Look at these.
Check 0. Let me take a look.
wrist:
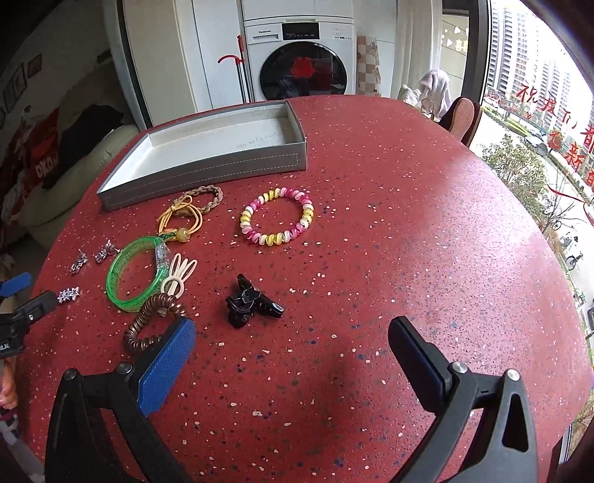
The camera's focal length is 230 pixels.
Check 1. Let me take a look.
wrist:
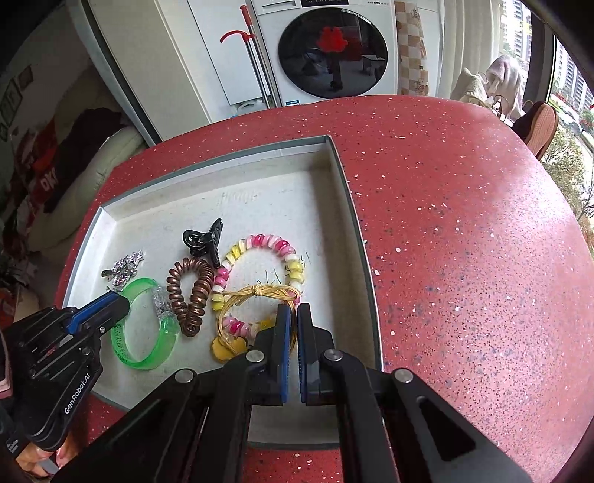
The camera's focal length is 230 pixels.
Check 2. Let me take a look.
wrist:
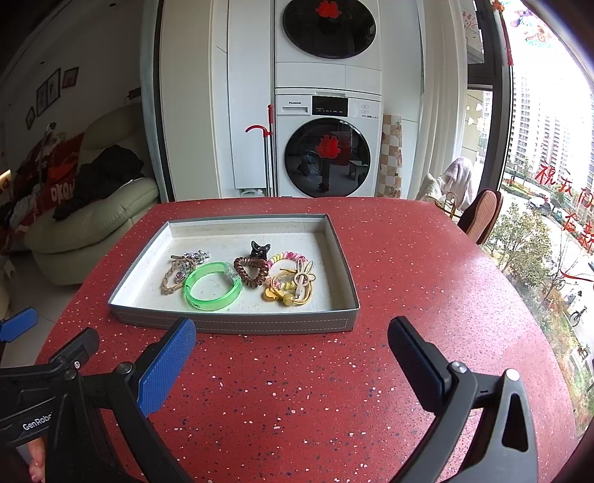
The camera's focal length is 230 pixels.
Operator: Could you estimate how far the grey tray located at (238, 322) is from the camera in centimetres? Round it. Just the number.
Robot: 21
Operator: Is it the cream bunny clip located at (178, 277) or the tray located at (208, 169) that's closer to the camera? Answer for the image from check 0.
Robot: cream bunny clip
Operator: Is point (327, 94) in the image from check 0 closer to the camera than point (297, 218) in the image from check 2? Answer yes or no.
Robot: No.
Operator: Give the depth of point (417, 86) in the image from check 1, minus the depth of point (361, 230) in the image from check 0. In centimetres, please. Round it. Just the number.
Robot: 61
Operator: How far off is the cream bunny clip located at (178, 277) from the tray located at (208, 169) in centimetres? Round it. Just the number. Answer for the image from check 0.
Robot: 13
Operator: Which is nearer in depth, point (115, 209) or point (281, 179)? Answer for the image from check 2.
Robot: point (115, 209)
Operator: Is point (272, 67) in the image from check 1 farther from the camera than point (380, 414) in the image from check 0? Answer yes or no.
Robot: Yes.
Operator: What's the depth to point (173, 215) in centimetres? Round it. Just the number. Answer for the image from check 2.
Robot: 48
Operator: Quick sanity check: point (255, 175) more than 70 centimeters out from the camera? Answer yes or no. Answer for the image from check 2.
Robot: Yes.
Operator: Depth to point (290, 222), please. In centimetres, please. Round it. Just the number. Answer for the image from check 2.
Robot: 38
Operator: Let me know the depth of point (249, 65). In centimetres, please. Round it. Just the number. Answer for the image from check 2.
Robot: 91
